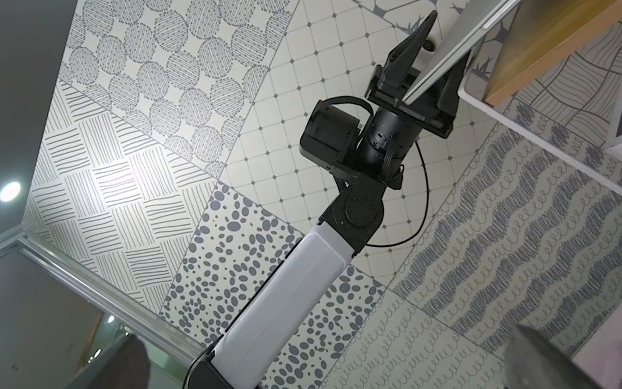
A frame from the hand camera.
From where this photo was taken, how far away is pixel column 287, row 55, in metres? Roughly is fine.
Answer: 0.58m
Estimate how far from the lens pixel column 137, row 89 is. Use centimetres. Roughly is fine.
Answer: 66cm
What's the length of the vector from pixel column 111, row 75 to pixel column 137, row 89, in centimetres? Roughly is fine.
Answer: 5cm
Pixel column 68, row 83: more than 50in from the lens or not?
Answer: No
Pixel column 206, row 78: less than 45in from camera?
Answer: Yes
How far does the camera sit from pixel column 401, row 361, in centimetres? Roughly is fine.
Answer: 74cm
